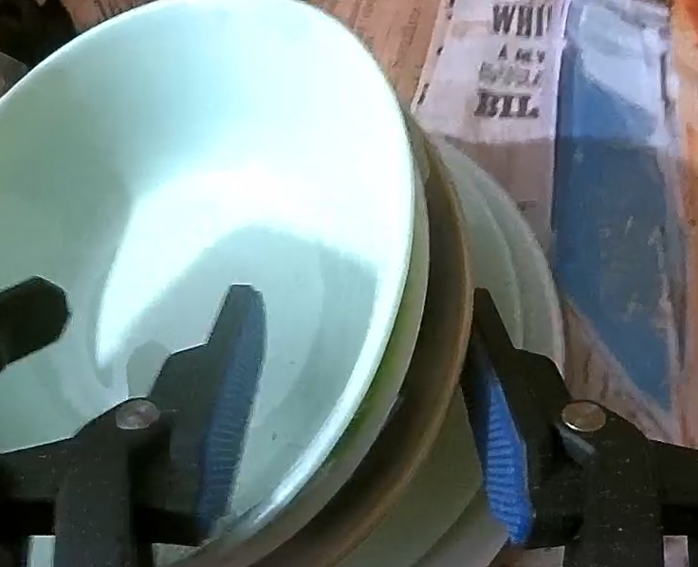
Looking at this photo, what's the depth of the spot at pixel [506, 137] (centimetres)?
22.6 centimetres
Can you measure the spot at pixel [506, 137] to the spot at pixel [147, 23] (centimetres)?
14.8 centimetres
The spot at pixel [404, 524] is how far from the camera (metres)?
0.130 metres
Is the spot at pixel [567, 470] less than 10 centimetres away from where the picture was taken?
yes
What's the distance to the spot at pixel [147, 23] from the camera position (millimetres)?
141 millimetres
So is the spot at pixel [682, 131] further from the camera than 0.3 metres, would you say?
no
